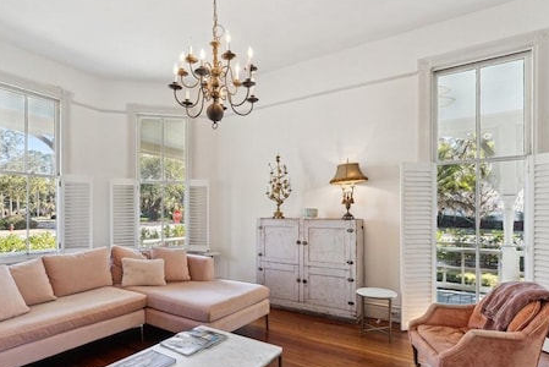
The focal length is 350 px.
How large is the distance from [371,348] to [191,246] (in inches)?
115

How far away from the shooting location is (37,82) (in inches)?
163

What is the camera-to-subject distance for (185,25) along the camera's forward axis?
12.3 feet

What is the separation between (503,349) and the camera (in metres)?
2.27

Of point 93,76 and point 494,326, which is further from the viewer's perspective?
point 93,76

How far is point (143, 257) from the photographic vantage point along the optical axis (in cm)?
393

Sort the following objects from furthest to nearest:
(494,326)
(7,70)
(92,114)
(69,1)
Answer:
(92,114) > (7,70) > (69,1) > (494,326)

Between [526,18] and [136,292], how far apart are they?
15.2 ft

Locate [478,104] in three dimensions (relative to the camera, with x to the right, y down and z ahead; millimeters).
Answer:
(2121, -807, 4059)

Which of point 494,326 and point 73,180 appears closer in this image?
point 494,326

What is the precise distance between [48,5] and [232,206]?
3338 mm

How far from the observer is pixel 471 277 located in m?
3.94

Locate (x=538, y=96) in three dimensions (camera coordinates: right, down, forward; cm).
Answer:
(244, -79, 368)

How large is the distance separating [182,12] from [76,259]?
109 inches

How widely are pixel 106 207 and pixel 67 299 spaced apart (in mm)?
1999

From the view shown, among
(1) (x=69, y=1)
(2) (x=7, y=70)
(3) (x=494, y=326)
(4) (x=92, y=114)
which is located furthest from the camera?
(4) (x=92, y=114)

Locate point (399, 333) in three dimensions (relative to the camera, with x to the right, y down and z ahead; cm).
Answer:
(130, 160, 373)

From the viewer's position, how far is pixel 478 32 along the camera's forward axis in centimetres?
398

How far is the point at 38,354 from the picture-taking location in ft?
7.62

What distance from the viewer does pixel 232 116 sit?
549 cm

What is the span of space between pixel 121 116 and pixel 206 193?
170 cm

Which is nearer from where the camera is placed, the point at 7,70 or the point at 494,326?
the point at 494,326

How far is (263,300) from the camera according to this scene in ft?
11.9
